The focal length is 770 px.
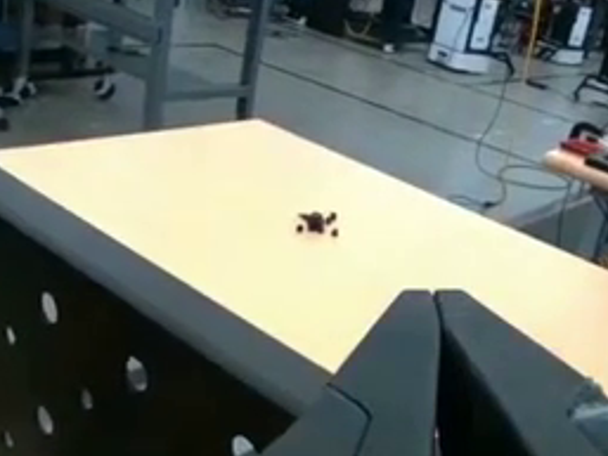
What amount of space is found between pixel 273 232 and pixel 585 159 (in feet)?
3.31

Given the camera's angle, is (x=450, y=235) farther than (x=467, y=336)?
Yes

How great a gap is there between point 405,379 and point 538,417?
0.045 feet

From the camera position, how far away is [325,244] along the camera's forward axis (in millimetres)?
979

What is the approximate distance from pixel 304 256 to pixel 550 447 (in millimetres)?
884

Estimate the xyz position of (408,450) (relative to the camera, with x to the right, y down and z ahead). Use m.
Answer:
(0.009, 0.018, 0.062)

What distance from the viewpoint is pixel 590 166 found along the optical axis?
5.469ft

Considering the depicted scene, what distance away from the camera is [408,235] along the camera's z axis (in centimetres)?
103.9

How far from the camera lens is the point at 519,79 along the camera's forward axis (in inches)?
173.89

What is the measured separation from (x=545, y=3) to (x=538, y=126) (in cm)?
112.9

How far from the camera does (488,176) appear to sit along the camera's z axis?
3073 millimetres

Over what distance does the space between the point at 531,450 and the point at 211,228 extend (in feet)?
3.02

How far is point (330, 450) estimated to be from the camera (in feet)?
0.20

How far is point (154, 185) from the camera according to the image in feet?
3.47

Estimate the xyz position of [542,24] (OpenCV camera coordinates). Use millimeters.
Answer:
(1472, -1252, 4492)

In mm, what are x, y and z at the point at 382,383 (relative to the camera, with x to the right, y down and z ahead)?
(8, 15, 74)

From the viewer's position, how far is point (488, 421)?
0.07 meters

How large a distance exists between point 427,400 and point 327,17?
4861 millimetres

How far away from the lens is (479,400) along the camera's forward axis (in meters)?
0.08
